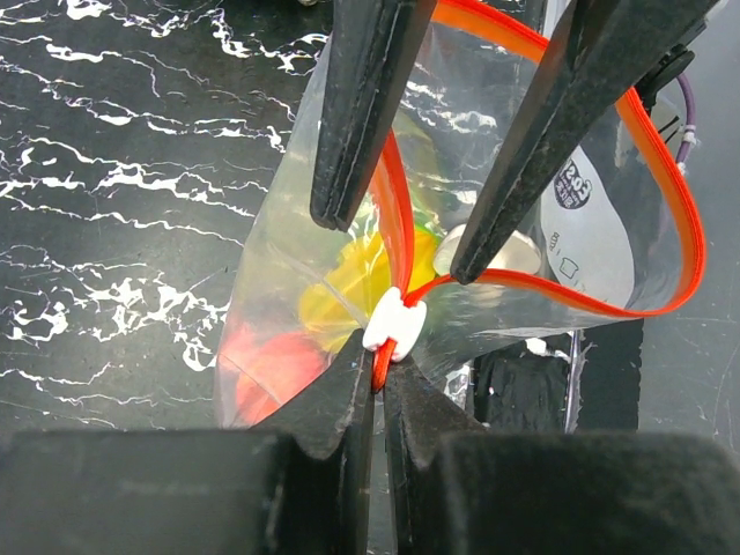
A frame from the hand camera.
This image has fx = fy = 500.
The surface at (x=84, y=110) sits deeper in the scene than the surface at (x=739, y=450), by 2.8 inches.
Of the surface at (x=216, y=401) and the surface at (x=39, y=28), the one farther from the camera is the surface at (x=39, y=28).
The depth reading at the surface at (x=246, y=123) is 17.4 inches.
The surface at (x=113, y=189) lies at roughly 16.4 inches from the camera.
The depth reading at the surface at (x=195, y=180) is 16.6 inches.
